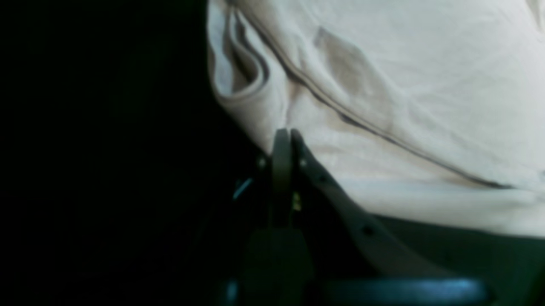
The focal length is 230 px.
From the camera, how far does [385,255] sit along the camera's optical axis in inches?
2.22

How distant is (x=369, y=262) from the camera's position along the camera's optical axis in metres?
0.054

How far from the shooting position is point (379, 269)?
0.052 meters

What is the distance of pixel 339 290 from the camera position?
0.039 metres

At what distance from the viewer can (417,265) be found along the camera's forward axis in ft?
0.179

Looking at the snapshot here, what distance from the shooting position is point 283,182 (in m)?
0.098

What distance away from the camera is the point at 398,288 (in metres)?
0.039

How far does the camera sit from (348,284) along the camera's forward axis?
0.130ft

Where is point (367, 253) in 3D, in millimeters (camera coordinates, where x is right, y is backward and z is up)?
(22, -56, -24)

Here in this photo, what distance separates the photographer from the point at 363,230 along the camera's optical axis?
0.064 m

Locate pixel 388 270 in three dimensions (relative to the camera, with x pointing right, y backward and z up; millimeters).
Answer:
(25, -52, -26)
